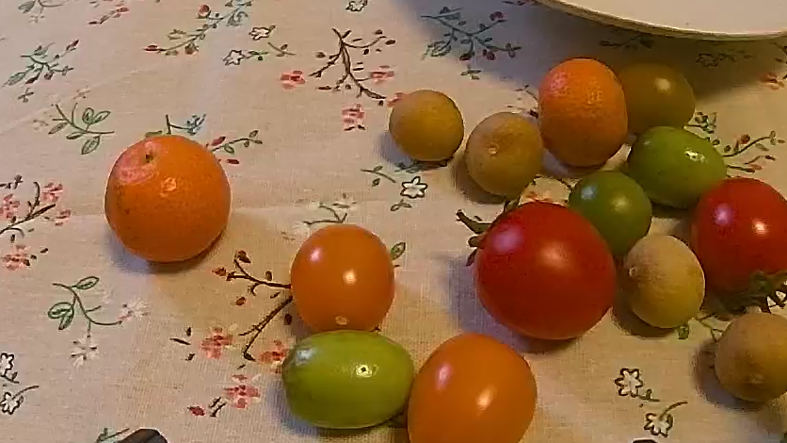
Relative to the camera, the red tomato at (545, 270) sits at a depth of 18.4 centimetres.
From the image, the width of the red tomato at (545, 270) is estimated at 3.9 centimetres.
In this image, the depth of the orange tomato at (472, 402) is roughly 16.8 centimetres.
The 3D distance between the red tomato at (545, 270) and the orange tomato at (472, 402) comes to 4.2 centimetres.
